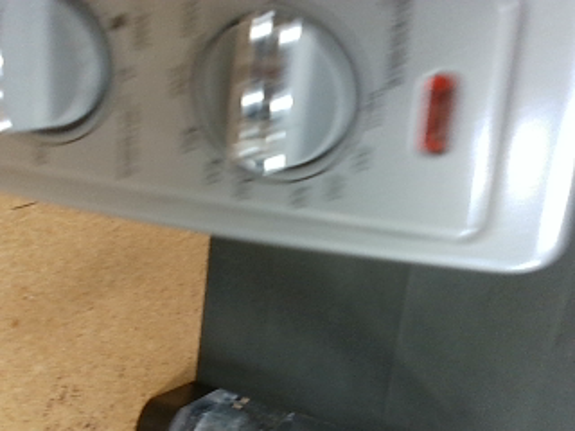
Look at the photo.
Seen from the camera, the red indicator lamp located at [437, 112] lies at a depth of 131mm.
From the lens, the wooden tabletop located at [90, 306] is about 374mm away.
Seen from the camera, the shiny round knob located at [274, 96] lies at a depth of 117mm.
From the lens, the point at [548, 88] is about 129mm away.
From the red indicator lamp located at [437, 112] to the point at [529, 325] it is 382mm.
